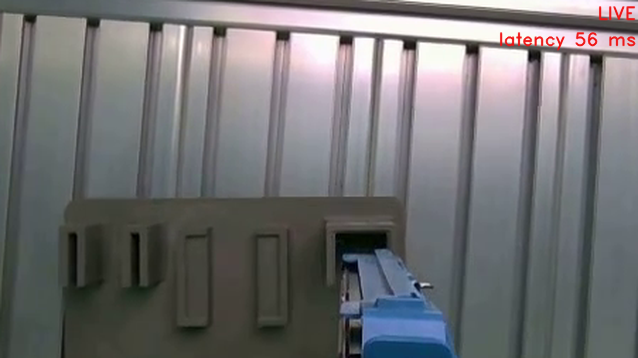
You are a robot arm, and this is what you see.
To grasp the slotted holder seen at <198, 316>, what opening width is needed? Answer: 2.0 centimetres
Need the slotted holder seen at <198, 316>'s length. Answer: 5.8 centimetres
